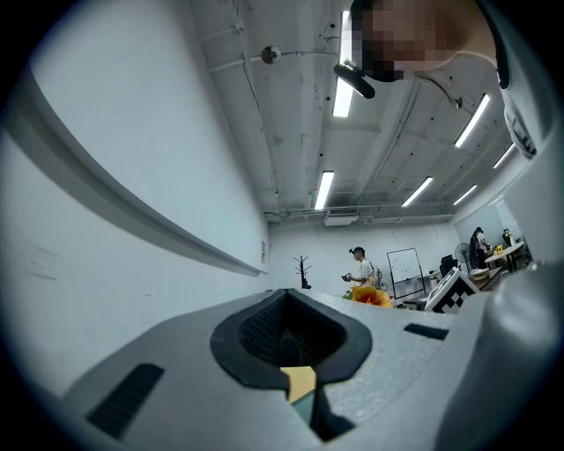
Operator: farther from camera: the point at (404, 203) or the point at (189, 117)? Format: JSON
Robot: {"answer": "point at (404, 203)"}
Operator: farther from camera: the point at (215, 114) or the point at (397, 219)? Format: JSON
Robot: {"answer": "point at (397, 219)"}
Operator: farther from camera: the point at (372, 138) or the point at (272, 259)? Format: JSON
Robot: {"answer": "point at (272, 259)"}
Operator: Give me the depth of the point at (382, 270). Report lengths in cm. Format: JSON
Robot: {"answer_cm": 352}
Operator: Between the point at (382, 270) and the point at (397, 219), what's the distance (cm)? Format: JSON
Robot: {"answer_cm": 180}
